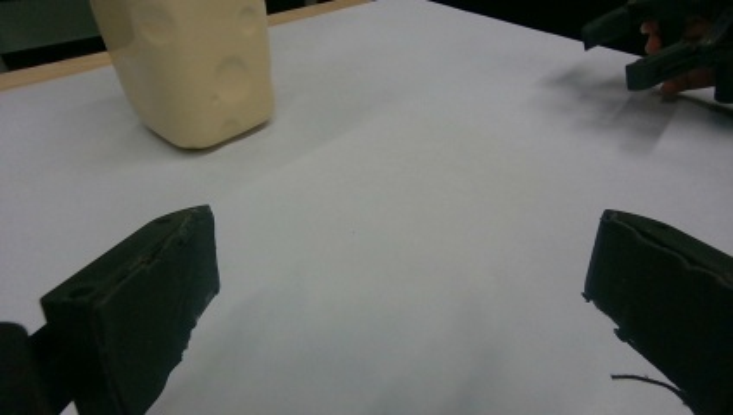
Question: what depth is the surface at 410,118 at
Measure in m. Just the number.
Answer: 0.314

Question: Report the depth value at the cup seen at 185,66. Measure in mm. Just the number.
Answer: 216

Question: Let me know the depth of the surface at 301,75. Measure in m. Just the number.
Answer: 0.367

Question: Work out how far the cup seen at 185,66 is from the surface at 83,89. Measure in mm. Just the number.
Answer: 178

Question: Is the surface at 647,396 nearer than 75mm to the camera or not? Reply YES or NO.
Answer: NO

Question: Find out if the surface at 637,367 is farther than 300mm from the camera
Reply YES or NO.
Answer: NO

